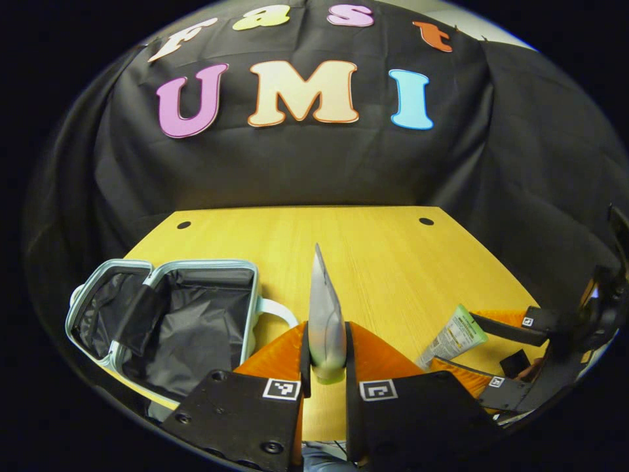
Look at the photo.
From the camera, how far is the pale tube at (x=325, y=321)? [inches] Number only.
4.0
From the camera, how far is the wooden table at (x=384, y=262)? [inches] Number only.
18.5
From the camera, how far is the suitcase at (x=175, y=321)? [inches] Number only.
11.3
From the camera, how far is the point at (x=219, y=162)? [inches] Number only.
24.7
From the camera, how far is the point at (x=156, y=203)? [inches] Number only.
27.8
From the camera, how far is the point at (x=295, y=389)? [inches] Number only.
2.3
